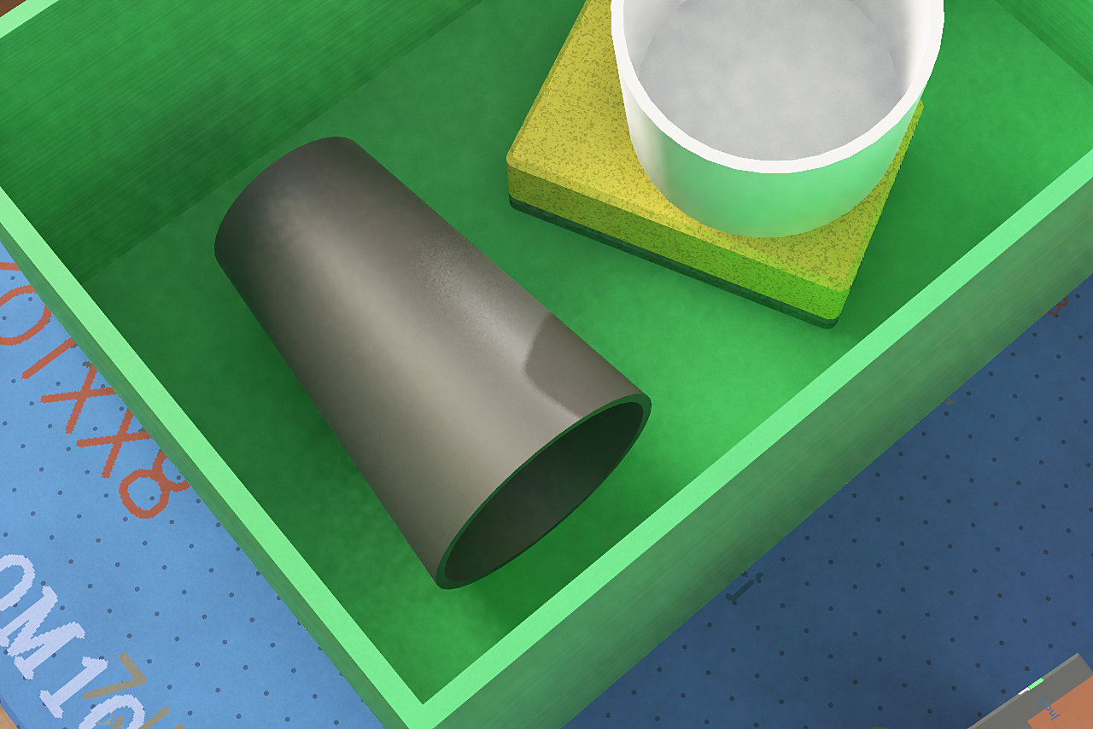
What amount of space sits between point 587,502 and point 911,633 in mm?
97

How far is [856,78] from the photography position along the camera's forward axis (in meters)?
0.47

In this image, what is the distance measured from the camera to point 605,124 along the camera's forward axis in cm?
48.4

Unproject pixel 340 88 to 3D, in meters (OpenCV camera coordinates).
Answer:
(-0.065, -0.087, 0.517)

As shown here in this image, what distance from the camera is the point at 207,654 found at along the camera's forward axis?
18.03 inches

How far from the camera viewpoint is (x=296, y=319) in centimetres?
43.2

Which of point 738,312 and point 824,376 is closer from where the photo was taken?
point 824,376

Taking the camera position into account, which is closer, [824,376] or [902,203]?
[824,376]

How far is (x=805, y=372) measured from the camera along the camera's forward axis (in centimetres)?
48.5

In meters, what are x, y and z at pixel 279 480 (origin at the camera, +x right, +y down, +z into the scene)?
(-0.077, 0.033, 0.474)

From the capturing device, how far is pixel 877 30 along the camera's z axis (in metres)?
0.47

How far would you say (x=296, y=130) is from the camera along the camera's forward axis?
517mm

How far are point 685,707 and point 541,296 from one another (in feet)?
0.42

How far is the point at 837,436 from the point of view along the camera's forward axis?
40.2 centimetres

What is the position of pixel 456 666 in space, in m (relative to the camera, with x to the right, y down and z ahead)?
(-0.025, 0.083, 0.453)

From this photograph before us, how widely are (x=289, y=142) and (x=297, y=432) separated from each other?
0.10 meters

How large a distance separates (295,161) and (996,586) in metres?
0.23

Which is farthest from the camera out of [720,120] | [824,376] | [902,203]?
[902,203]

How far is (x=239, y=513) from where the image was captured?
1.142 ft

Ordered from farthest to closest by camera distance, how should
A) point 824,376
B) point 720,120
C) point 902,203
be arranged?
point 902,203 > point 720,120 > point 824,376

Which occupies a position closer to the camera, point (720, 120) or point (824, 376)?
point (824, 376)

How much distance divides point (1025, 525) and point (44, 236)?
290mm

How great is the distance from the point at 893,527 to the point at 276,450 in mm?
179
